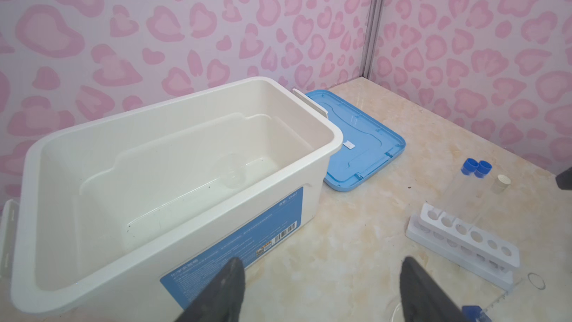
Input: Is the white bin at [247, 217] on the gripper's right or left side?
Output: left
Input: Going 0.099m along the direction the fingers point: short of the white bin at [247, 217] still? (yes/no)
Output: yes
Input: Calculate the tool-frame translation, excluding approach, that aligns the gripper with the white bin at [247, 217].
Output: left 0.082m, down 0.117m
